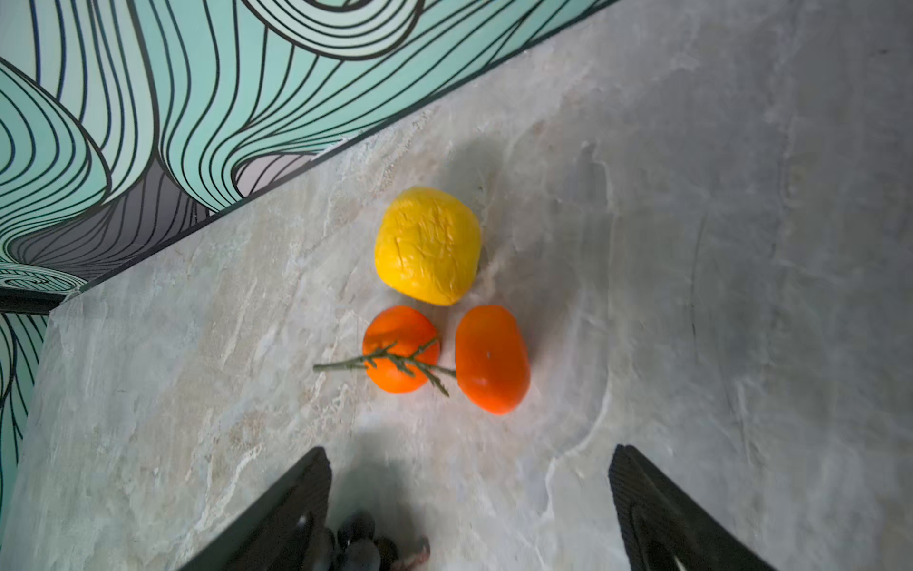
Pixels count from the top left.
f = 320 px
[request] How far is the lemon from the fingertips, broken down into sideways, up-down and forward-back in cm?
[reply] 1.7 centimeters to the left, 4.1 centimeters up, 7.4 centimeters forward
